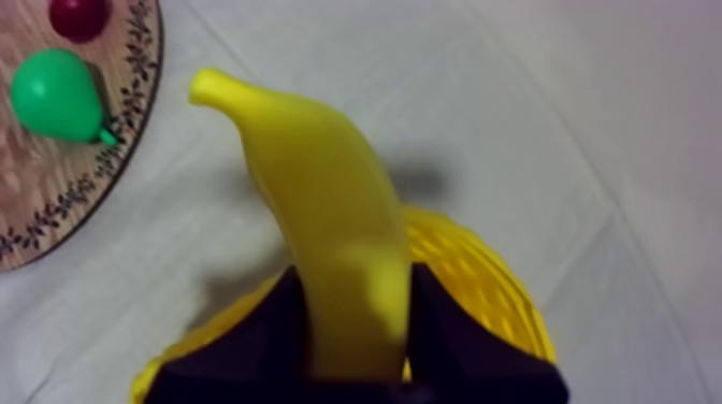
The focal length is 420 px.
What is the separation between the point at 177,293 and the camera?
0.260 meters

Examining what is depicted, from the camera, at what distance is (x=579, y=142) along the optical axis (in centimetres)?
35.6

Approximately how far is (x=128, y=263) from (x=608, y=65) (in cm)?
39.4

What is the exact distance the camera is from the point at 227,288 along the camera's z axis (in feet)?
0.883

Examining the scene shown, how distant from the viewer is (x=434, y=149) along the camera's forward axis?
1.047ft

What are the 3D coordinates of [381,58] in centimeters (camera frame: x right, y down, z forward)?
(0.7, -11.4, 31.7)

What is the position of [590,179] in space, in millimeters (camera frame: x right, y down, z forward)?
(206, -22, 357)

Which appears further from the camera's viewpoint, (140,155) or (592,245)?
(592,245)

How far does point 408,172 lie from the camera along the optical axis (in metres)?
0.311

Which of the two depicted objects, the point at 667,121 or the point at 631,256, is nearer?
the point at 667,121

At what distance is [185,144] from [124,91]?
63 mm

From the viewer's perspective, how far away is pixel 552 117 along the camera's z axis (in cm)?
35.3

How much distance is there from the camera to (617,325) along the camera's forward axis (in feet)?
1.144

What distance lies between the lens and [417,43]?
1.071 ft

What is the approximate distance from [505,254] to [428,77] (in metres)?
0.156

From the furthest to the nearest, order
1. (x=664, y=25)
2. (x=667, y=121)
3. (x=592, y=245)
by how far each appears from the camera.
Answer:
1. (x=592, y=245)
2. (x=667, y=121)
3. (x=664, y=25)

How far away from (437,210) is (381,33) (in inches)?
5.86
